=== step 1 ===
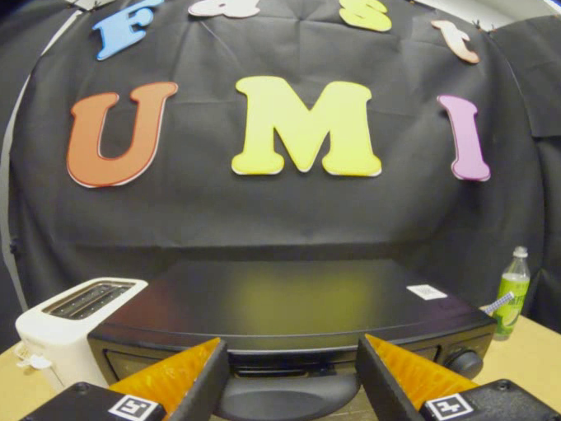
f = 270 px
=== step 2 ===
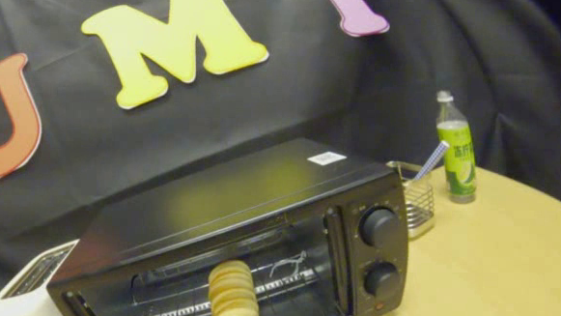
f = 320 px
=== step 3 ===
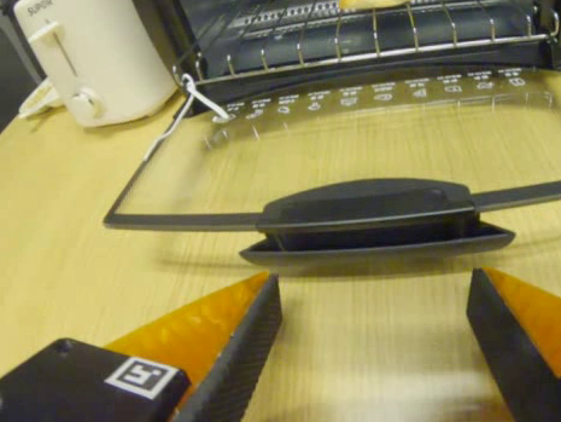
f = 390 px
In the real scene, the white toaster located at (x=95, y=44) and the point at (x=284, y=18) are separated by 156mm, point to point.
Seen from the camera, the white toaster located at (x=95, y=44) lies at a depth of 261mm.
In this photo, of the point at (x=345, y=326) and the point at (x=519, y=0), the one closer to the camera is the point at (x=345, y=326).
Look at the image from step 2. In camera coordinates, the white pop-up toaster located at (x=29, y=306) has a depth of 200mm.
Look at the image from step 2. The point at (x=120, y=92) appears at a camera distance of 574mm.
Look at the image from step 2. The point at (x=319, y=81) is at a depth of 681mm.
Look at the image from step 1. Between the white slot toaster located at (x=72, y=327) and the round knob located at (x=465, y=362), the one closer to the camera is the round knob.
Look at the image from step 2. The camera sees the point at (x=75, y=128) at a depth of 540mm.
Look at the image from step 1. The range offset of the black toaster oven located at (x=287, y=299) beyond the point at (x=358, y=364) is 89mm.
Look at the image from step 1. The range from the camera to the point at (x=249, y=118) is 578mm.
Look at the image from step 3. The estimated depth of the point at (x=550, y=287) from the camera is 135mm.
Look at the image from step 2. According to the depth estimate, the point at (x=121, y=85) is 577mm from the camera.
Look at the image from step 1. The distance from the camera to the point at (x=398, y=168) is 589mm.
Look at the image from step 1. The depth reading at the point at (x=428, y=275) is 575mm.
